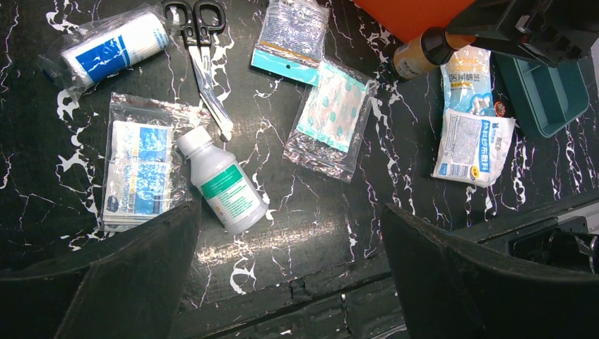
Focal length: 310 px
Question: What's the z-distance of the surface at (382, 158) from the camera?
Answer: 38.4cm

Question: What is the depth separation between the surface at (113, 99) and the surface at (530, 187), the farther of the two?
Answer: 21.9cm

Question: Is the gap between the camera and the surface at (224, 105) smaller than 50cm? (Y/N)
Answer: Y

Question: Now find how far the surface at (113, 99) is from the surface at (336, 158).
Answer: 23.4cm

